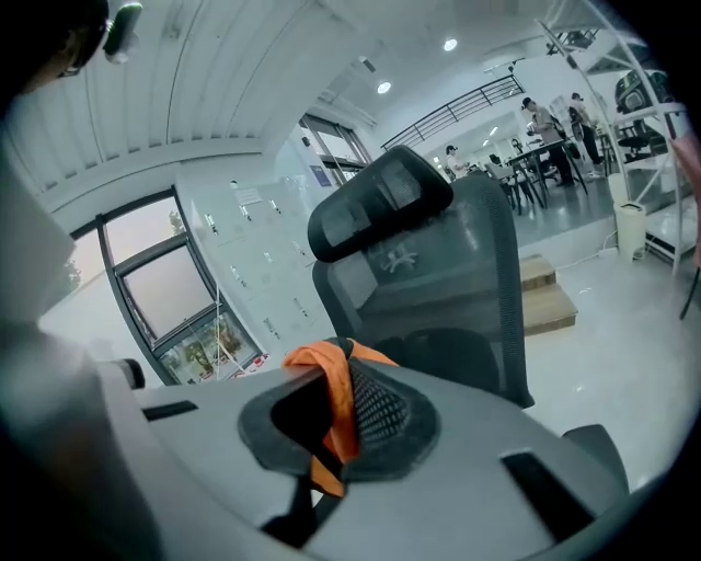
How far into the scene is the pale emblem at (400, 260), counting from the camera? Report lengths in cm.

36.8cm

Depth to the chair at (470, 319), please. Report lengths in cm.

28.9cm

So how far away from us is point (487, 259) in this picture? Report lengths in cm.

26.5cm

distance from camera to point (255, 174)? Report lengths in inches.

70.1in

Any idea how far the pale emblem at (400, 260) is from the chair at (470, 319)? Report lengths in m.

0.196m

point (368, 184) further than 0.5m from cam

no

